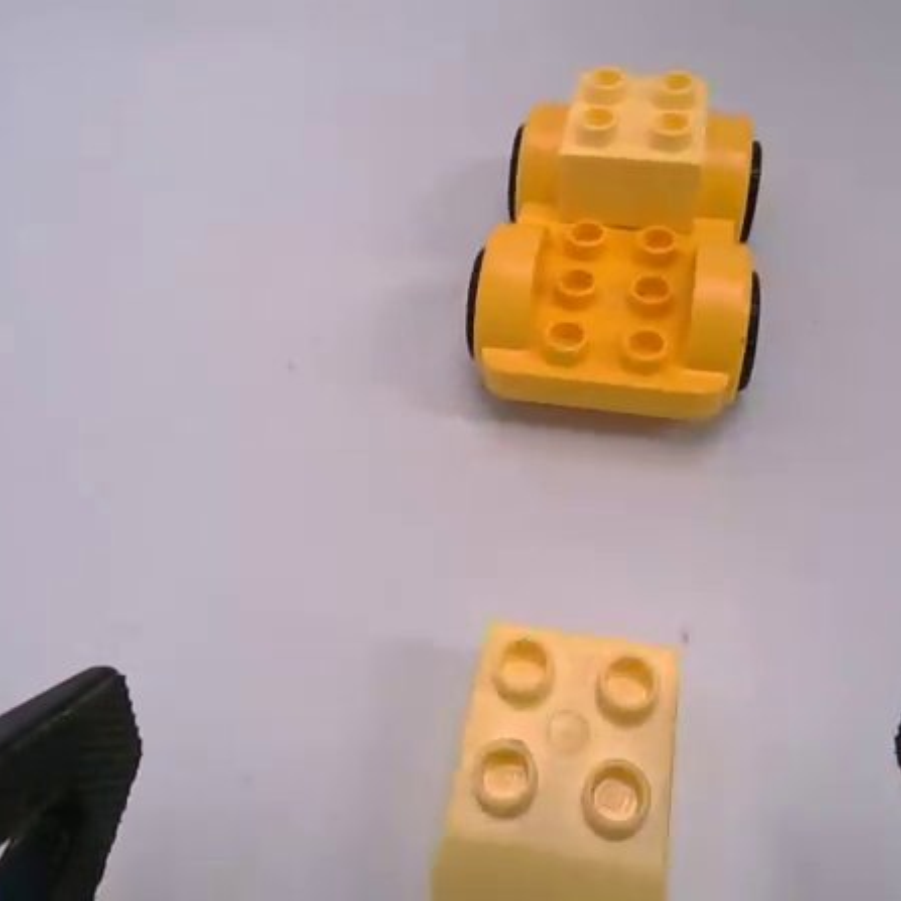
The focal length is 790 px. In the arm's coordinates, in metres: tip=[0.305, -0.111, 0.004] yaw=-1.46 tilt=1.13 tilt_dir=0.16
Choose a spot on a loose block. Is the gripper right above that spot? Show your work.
Loose block: pixel (559, 867)
Going straight down, the gripper lands at: (536, 768)
Error right in the picture ≈ 0.003 m
Error up in the picture ≈ -0.012 m
Picture right, in the arm's axes = (cos(yaw), sin(yaw)) = (cos(-1.46), sin(-1.46)) = (0.111, -0.994)
Picture up, in the arm's axes = (-sin(yaw), cos(yaw)) = (0.994, 0.111)
Move = error right × picture right + error up × picture up = 0.003 × (0.111, -0.994) + (-0.012) × (0.994, 0.111) = (-0.012, -0.004) m
Target = tip + move = (0.305, -0.111) + (-0.012, -0.004) = (0.293, -0.115) m
Length of the move = √((-0.012)² + (-0.004)²) = 0.013 m
Lined up (within 0.02 m)? 0.013 < 0.02, so yes
